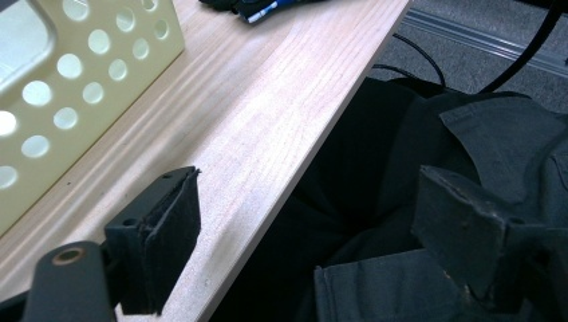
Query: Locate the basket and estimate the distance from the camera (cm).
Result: column 81, row 81, 11.6 centimeters
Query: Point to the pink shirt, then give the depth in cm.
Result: This photo doesn't show any pink shirt.
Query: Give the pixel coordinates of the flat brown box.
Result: This photo doesn't show any flat brown box.
